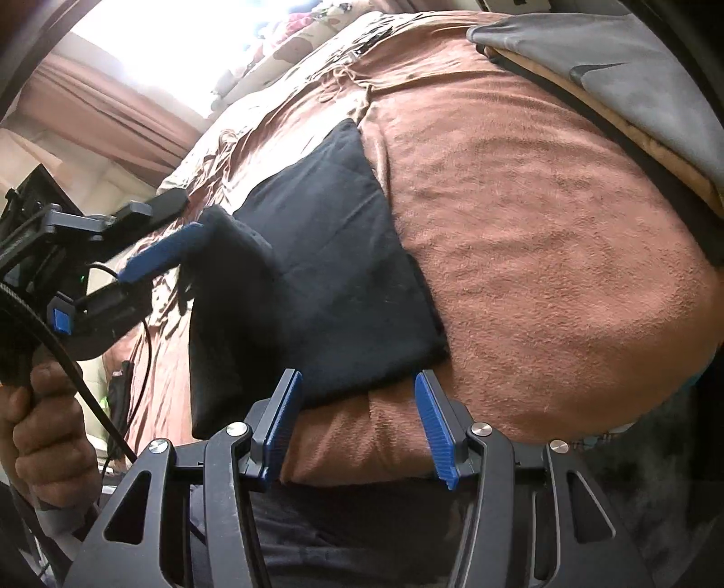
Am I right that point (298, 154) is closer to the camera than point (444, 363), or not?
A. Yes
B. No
B
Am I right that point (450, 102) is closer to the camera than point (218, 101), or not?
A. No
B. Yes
B
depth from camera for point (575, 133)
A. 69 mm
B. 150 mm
B
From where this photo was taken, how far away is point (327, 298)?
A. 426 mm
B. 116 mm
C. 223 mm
C
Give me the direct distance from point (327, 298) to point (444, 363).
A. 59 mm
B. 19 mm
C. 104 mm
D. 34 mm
C
